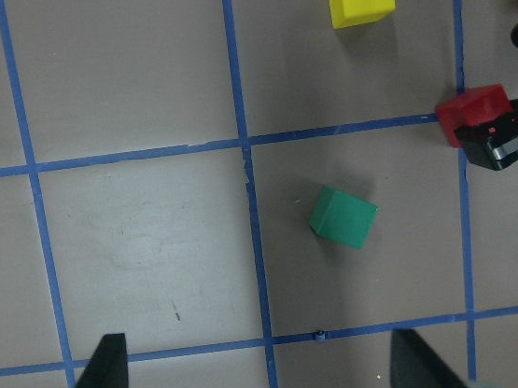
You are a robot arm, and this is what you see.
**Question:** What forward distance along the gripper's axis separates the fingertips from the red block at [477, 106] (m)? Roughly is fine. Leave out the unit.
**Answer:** 0.28

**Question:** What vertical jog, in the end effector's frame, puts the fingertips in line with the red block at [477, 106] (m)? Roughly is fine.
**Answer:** 0.10 up

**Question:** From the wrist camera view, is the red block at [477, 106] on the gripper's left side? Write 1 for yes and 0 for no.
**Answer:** 0

